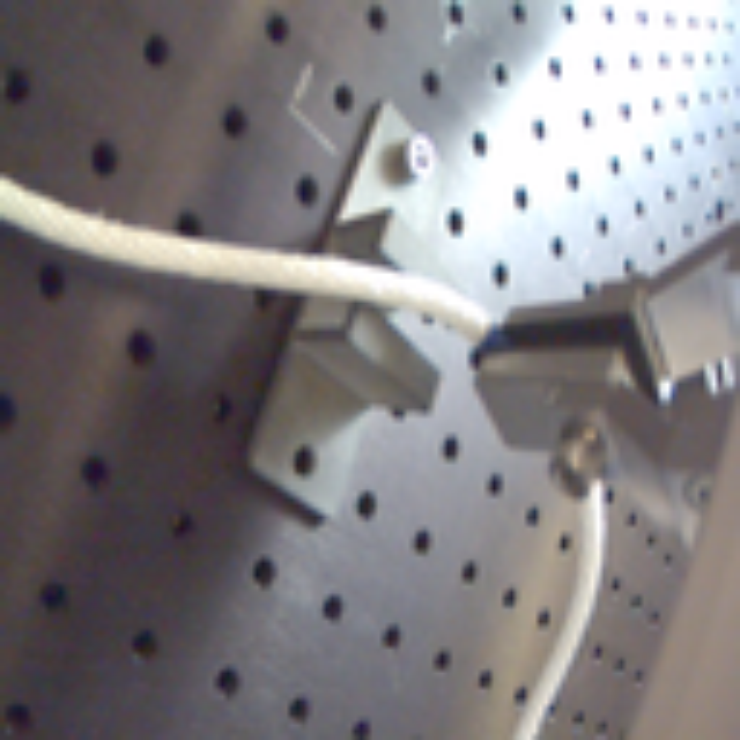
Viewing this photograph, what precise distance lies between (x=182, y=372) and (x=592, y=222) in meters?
0.174

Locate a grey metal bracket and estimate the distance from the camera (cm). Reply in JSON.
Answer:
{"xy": [343, 372], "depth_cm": 15.7}

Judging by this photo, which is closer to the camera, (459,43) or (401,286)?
(401,286)

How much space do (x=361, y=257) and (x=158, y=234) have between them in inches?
1.95

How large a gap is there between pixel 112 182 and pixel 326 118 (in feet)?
0.200

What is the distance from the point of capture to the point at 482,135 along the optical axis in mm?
200

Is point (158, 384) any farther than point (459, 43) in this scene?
No

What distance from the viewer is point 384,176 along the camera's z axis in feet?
0.559

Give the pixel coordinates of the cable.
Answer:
(205, 245)

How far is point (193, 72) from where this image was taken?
13.9cm

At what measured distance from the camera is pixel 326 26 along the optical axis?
6.31 inches

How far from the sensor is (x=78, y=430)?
126 millimetres

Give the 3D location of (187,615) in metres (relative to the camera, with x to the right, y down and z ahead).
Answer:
(-0.047, 0.045, 0.143)

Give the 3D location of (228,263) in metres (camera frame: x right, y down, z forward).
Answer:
(-0.032, -0.018, 0.129)

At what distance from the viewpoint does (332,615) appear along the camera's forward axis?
0.570ft

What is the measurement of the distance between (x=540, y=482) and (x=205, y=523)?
0.427ft

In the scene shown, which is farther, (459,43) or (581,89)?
(581,89)

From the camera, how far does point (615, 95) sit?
9.81 inches

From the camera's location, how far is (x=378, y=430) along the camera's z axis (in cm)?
17.7
